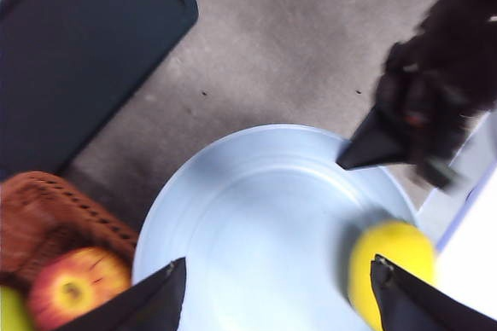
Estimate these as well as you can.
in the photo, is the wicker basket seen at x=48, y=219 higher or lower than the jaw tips higher
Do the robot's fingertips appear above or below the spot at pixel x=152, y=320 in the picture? above
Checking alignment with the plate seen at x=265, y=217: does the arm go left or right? left
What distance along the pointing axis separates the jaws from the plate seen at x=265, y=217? about 15.5 cm
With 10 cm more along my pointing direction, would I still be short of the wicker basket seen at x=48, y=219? yes
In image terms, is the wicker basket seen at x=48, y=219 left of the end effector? yes
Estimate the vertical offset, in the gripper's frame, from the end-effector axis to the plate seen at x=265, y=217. 5.1 cm down
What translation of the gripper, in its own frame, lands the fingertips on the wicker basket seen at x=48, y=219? 21.1 cm left, 7.7 cm down, 20.9 cm forward
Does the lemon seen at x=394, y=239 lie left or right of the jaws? right
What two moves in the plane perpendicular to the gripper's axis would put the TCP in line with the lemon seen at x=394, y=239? 7.8 cm right, 5.2 cm down
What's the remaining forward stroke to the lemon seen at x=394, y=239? about 12.2 cm
